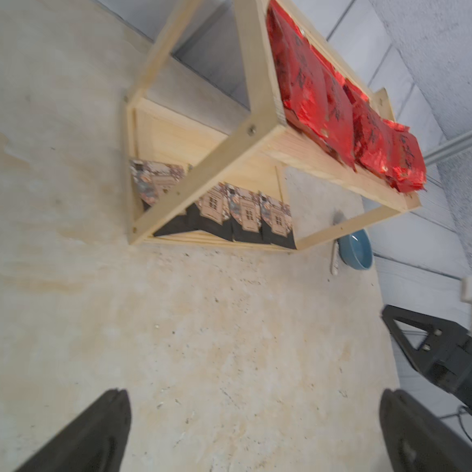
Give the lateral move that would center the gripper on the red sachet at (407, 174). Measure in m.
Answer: Right: 0.188 m.
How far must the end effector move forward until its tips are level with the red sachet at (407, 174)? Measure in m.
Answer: About 0.258 m.
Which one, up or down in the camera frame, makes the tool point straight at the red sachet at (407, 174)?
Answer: Up.
